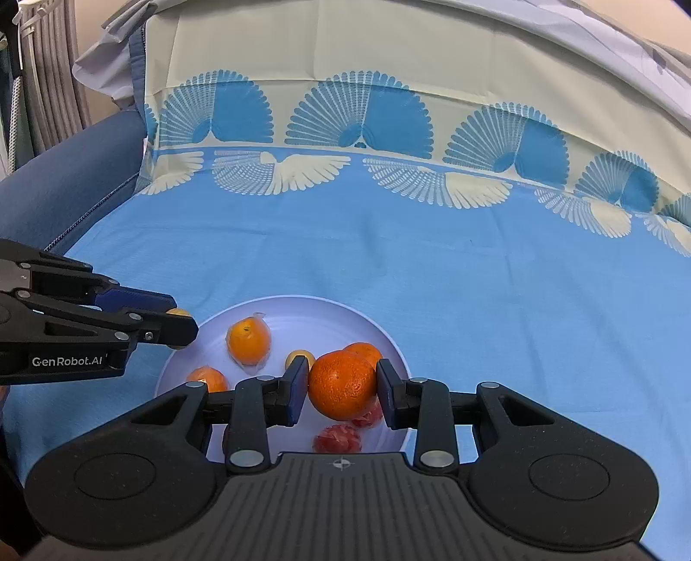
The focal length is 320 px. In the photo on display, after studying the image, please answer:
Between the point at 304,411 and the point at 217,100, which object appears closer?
the point at 304,411

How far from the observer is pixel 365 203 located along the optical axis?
18.39 inches

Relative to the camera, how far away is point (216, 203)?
48.8cm

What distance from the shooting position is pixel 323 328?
0.290 m

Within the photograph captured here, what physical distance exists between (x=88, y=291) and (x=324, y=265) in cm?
25.5

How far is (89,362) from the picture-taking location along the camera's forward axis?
0.099m

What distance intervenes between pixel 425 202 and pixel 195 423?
1.532ft

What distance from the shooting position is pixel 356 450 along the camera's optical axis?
19.1cm

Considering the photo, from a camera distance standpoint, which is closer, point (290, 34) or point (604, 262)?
point (604, 262)

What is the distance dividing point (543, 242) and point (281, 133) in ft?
1.650

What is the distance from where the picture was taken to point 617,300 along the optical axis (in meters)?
0.310

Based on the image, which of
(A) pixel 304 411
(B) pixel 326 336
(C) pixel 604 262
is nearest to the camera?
(A) pixel 304 411

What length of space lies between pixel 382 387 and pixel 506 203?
0.481 metres

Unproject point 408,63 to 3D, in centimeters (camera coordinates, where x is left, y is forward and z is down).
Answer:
(-11.8, 47.0, -40.9)

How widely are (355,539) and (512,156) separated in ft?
2.184

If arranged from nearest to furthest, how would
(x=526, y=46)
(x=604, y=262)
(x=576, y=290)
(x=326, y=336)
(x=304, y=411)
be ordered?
1. (x=304, y=411)
2. (x=326, y=336)
3. (x=576, y=290)
4. (x=604, y=262)
5. (x=526, y=46)

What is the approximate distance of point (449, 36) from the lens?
42.8cm

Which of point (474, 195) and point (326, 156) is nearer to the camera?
point (474, 195)

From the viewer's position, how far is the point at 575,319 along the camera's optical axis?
29.4 centimetres

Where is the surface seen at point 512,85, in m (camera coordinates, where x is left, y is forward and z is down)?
(-0.320, 0.454, -0.386)

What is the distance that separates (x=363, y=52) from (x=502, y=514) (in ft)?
2.081

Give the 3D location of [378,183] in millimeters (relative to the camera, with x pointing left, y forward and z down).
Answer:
(-60, 515, -178)

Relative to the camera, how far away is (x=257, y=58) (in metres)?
0.485
